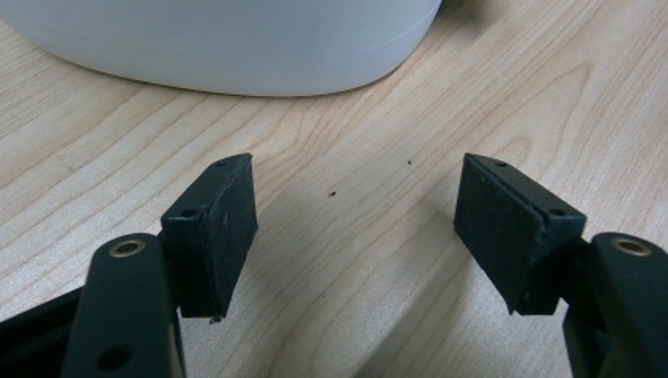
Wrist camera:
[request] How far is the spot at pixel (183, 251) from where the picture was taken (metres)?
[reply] 0.067 metres.
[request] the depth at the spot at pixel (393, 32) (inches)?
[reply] 4.4 inches.
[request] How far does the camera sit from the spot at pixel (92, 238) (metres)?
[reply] 0.105 metres.
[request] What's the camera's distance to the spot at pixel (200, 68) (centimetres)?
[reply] 11.5 centimetres.
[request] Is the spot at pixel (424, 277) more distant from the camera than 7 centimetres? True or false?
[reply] True.
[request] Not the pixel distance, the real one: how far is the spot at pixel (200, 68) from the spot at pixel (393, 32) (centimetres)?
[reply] 6.5 centimetres.
